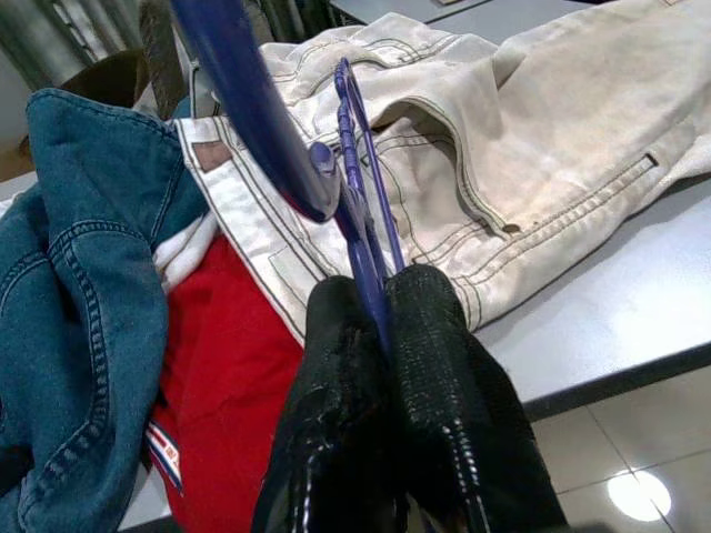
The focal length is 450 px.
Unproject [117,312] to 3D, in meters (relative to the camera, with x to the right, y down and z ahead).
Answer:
(-0.117, 0.025, 0.222)

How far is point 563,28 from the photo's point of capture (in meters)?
0.30

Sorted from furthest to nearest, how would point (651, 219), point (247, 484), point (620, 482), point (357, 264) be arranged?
point (620, 482) → point (651, 219) → point (247, 484) → point (357, 264)

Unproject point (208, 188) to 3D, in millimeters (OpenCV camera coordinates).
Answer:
(-82, -41, 251)

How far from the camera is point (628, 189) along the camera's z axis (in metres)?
0.23

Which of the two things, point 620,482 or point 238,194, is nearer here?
point 238,194

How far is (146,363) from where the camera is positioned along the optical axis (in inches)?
8.31

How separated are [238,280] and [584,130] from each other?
0.22m

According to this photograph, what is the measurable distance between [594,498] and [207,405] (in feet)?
2.78

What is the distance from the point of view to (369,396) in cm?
6.1

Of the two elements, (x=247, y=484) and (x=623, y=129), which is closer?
(x=247, y=484)

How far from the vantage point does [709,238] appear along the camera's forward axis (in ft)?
0.74

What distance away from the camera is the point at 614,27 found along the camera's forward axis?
0.929 ft

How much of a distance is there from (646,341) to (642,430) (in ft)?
2.77

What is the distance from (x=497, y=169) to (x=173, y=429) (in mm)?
206

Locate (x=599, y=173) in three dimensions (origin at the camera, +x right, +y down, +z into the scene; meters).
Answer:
(0.130, -0.047, 0.239)

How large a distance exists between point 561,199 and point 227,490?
0.20 m

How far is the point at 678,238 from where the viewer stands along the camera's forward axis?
0.754 feet

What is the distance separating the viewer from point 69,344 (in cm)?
21.4

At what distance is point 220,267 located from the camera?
0.26 m

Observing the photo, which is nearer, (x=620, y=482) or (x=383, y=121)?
(x=383, y=121)

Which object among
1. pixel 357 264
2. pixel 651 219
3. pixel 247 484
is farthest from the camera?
pixel 651 219

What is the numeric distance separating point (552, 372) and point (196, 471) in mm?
151
